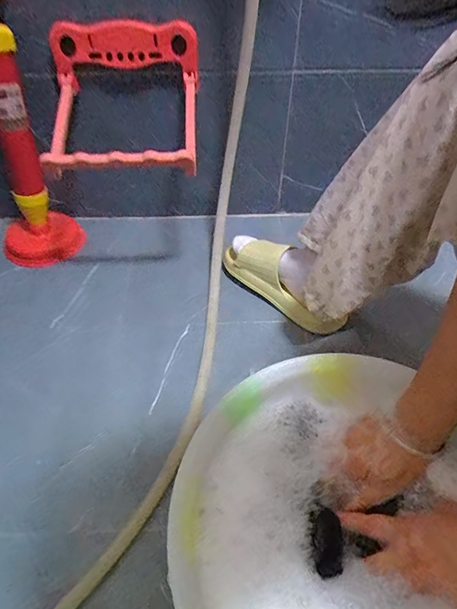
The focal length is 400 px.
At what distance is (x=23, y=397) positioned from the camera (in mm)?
574

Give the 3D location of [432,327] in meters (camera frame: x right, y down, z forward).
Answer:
(0.335, 0.037, 0.657)

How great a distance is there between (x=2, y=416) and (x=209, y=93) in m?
0.613

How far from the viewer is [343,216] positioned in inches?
18.98

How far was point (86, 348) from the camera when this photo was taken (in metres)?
0.635

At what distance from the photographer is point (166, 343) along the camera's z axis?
0.636 m

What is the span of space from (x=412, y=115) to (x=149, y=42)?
0.428 m

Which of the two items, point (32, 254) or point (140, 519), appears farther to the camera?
point (32, 254)

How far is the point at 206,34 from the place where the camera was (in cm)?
64.6

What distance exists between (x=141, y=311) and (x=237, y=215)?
0.305 metres

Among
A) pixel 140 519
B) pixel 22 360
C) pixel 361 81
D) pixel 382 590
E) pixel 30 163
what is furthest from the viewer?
pixel 30 163

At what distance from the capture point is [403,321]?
66.6cm

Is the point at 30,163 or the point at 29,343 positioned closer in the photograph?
the point at 29,343

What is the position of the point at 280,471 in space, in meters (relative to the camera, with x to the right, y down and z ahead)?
(0.055, 0.175, 0.420)

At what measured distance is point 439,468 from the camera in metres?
0.409

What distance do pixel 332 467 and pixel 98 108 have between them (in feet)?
2.096

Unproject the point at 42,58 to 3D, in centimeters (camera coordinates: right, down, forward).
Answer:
(-32.2, -42.5, 69.1)

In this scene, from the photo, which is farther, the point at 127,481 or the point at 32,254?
the point at 32,254

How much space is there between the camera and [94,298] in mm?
704

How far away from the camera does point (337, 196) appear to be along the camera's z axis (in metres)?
0.546

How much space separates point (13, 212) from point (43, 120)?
20.7 centimetres

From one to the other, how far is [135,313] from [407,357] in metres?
0.462

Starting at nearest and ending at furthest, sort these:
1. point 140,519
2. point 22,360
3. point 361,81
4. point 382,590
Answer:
point 382,590
point 140,519
point 22,360
point 361,81
